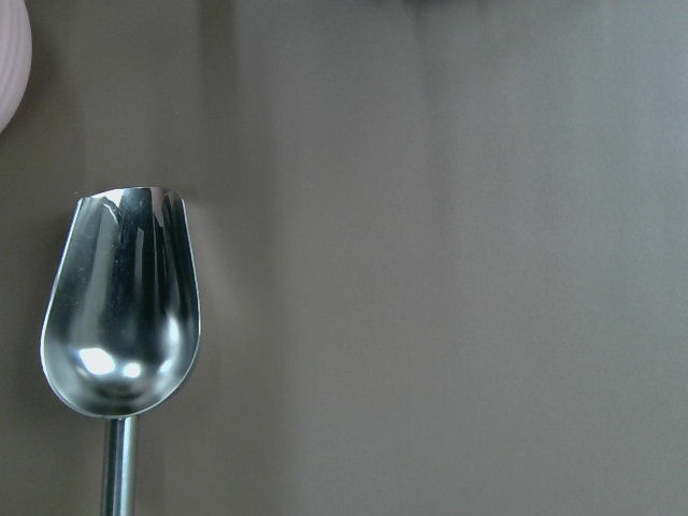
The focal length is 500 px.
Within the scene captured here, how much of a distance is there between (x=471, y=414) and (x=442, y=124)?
7.69 inches

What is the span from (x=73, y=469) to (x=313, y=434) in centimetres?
16.5

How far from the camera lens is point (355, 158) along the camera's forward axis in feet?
1.11

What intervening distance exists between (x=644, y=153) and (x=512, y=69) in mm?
104

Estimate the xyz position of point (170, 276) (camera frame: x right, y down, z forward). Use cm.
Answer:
(-11.3, 1.3, 32.1)

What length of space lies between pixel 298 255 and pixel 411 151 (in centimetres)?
10.4

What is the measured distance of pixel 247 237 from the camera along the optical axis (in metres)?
0.34

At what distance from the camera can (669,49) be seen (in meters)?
0.33

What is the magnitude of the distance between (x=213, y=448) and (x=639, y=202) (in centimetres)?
32.9

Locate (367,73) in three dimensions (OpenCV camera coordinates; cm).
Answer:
(1.5, -12.5, 33.9)

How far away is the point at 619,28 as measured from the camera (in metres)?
0.33

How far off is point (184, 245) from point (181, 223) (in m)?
0.01

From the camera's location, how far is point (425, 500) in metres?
0.33

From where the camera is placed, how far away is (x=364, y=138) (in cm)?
33.8

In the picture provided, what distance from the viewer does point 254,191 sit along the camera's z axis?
0.34 meters

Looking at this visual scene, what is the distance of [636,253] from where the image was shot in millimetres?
330

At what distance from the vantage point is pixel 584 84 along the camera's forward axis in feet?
1.09

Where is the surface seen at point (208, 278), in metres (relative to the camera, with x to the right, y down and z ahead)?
(-0.093, 0.015, 0.338)
